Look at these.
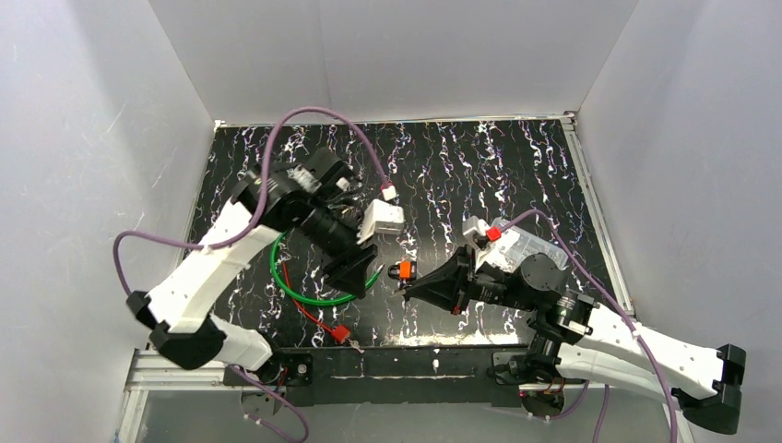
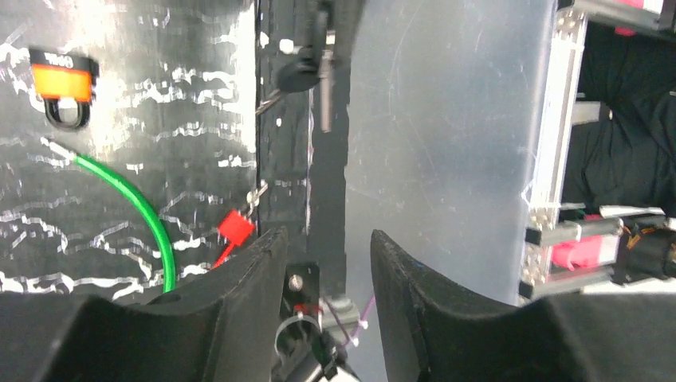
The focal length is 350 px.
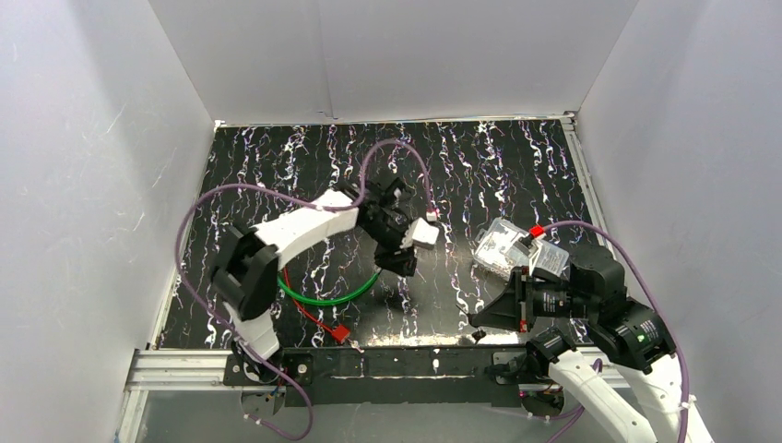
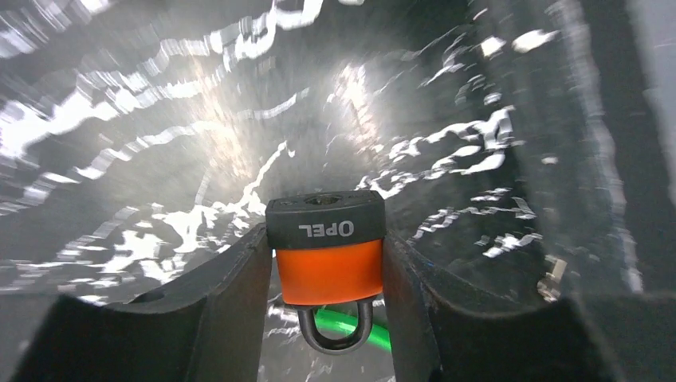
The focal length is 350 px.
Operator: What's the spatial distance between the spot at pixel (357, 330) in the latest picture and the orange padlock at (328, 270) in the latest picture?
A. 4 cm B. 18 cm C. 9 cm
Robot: A
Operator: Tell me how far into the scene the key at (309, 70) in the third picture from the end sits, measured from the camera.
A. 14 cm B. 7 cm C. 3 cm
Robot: A
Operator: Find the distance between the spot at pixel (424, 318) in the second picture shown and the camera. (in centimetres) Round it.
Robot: 6 cm
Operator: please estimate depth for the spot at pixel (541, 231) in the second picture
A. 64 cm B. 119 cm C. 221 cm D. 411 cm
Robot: A
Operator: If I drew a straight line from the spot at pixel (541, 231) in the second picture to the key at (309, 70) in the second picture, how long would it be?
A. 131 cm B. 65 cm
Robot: B
